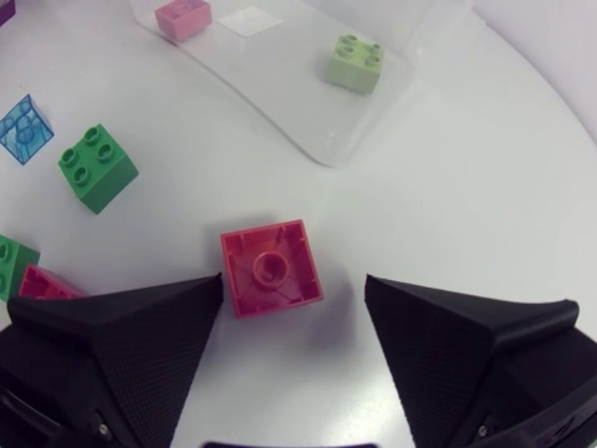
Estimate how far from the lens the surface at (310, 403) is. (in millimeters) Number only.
105
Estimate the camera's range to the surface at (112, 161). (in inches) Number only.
4.2
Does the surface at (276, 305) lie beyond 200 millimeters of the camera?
No.
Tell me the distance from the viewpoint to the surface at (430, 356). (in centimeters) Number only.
6.3
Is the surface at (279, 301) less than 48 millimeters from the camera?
No.
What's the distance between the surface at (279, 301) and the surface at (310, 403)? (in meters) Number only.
0.049
